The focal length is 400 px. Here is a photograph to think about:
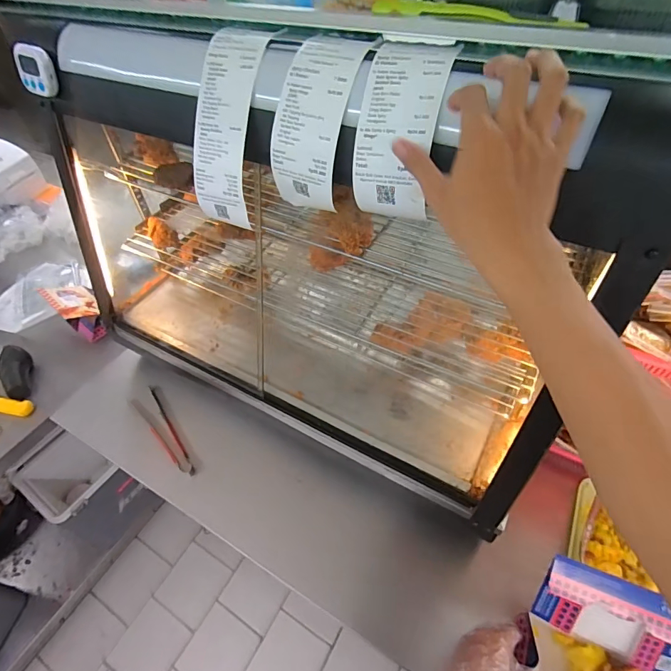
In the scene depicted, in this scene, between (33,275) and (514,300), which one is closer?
(514,300)

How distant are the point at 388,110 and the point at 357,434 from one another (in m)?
0.49

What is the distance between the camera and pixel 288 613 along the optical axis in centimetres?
138.3

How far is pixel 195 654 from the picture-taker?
1.36 metres

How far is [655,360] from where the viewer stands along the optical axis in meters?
0.53

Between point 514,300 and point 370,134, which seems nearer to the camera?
point 514,300

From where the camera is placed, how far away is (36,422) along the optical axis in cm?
93.9

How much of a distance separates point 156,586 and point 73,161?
1.47 metres

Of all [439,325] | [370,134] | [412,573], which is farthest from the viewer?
[412,573]

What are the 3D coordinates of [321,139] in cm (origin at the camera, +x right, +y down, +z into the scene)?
(-1.5, -20.8, 42.5)

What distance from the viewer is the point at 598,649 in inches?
21.99

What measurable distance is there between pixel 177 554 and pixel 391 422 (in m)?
1.29

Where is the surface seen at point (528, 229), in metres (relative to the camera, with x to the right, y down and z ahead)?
(0.137, -0.076, 0.284)

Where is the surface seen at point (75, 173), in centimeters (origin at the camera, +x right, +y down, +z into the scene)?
(-47.0, -29.2, 72.2)

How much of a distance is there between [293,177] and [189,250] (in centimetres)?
52.6

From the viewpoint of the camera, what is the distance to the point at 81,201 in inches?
29.06

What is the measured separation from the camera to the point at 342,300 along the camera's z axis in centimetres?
91.0

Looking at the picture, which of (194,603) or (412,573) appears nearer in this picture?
(412,573)

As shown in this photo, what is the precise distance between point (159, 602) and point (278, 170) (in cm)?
162.5

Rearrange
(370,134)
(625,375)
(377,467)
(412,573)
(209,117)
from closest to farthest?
(625,375)
(370,134)
(209,117)
(377,467)
(412,573)

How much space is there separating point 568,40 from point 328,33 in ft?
0.81

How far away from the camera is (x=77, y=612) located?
56.36 inches

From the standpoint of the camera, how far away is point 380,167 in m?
0.41
